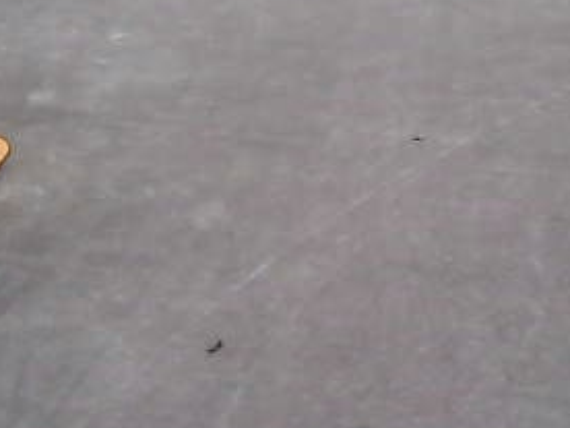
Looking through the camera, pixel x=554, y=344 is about 32 cm away.
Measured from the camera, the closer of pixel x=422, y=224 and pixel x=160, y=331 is pixel x=160, y=331.
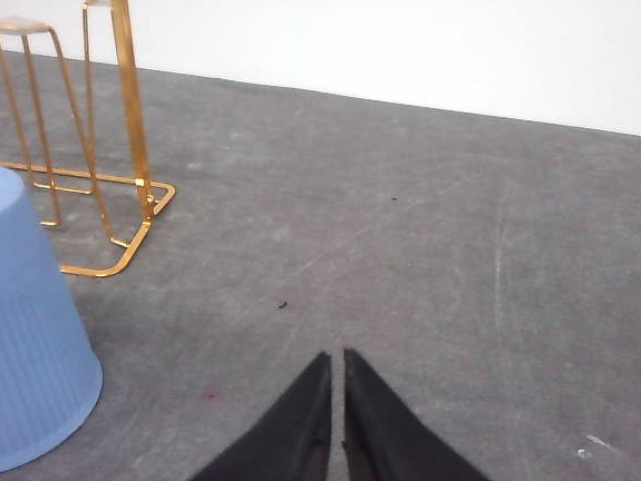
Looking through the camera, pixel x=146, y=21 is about 67 cm away.
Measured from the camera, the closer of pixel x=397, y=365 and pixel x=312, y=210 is pixel x=397, y=365.
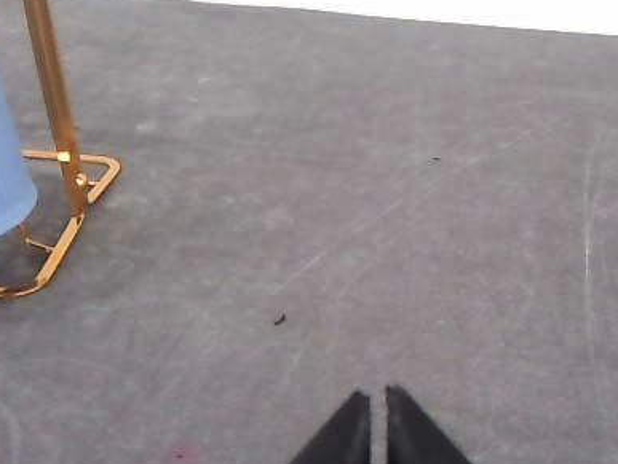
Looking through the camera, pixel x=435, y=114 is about 50 cm away.
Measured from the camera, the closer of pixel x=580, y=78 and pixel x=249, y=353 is pixel x=249, y=353.
